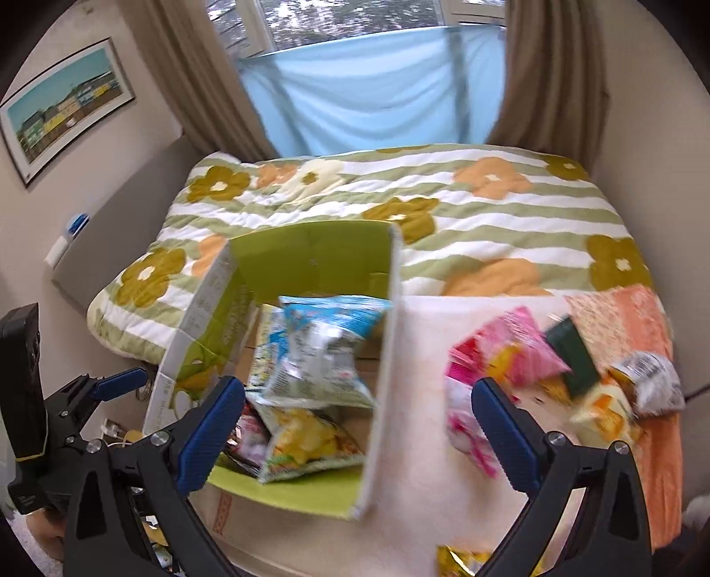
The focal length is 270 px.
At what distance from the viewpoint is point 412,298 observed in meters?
0.310

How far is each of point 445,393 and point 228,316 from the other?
0.252 meters

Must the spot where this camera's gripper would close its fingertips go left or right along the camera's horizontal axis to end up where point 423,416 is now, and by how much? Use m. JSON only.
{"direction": "right", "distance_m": 0.063}

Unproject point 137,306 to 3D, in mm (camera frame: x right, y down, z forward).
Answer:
(-595, 13, 571)

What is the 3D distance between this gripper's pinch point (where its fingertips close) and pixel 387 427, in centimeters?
13.8

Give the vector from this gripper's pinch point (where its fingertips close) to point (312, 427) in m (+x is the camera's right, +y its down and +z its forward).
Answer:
(-0.033, 0.060, 0.063)

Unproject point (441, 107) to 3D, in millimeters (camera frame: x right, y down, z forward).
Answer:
(354, -790, 855)

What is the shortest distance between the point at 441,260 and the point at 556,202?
414mm

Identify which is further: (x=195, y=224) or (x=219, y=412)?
(x=195, y=224)

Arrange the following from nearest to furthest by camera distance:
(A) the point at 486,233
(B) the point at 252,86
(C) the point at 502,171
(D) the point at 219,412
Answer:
(D) the point at 219,412 → (A) the point at 486,233 → (C) the point at 502,171 → (B) the point at 252,86

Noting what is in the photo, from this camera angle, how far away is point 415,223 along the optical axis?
59.9 centimetres

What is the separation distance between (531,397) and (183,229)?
95.2 cm

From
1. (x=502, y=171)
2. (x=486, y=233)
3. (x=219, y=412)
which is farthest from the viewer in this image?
(x=502, y=171)

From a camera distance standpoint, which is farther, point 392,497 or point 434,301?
point 434,301

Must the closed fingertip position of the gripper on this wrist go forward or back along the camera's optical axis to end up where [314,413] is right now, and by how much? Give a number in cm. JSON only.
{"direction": "forward", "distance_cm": 6.9}

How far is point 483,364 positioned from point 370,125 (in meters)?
1.105

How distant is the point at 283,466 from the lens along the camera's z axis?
17.5cm

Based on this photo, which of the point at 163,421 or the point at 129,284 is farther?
the point at 129,284

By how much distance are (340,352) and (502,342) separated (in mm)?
135

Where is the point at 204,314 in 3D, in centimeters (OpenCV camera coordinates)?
(-16.3, 1.4, 26.5)

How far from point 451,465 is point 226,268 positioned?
0.318m

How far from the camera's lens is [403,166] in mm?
759

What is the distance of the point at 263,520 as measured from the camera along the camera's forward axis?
19.7cm

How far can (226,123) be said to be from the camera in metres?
0.877

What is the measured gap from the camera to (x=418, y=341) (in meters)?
0.279

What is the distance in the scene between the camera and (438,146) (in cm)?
76.9

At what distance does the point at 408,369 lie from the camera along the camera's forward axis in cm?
26.4
